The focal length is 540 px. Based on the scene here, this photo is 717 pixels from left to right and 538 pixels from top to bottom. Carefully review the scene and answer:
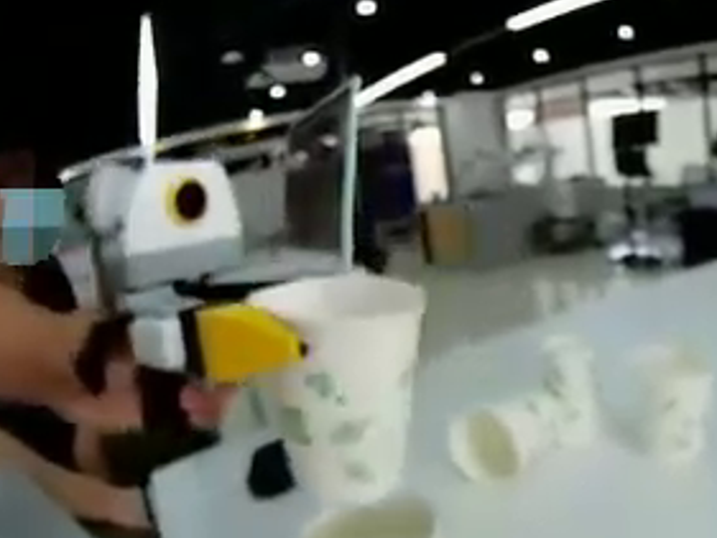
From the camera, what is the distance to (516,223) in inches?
208.20

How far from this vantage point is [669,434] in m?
0.357

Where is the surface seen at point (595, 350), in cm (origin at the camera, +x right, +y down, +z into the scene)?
(30.6, 10.2, 64.6)

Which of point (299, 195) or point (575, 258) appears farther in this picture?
point (575, 258)

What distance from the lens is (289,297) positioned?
0.226m

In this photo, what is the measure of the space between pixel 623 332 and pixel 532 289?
3.689m

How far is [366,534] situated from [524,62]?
6204 mm

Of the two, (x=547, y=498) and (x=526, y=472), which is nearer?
(x=547, y=498)

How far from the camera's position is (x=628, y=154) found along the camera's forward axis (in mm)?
4278

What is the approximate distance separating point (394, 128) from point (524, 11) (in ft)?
6.274

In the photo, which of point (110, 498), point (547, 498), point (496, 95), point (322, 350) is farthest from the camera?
point (496, 95)

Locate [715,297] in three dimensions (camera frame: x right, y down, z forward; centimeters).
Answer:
(60.6, 2.6, 78.5)

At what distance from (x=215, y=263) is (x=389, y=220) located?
5.660 metres

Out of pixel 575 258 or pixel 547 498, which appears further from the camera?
pixel 575 258

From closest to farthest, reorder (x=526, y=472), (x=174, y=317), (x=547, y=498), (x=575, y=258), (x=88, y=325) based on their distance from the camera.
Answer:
(x=174, y=317) → (x=88, y=325) → (x=547, y=498) → (x=526, y=472) → (x=575, y=258)

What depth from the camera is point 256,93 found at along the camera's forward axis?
5.859 m

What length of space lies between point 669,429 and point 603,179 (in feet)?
17.798

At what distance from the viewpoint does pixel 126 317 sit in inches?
9.90

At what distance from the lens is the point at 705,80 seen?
4.713 m

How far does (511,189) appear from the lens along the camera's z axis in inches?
207.88

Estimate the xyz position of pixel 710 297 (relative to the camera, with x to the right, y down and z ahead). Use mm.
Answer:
(591, 27, 780)

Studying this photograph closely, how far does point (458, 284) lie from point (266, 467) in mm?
4605

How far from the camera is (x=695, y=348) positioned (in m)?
0.582
